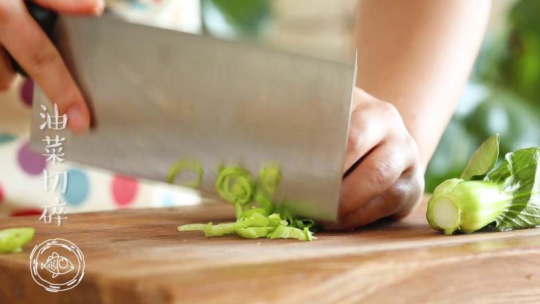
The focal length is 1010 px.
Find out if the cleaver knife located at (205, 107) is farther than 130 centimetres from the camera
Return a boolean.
False

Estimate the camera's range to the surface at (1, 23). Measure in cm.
57.3 centimetres.

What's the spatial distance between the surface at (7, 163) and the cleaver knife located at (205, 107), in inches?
10.1 inches.

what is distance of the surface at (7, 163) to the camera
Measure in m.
0.782 metres.

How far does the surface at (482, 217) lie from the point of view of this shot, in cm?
57.9 centimetres.

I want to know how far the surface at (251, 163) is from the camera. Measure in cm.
58.9 centimetres.

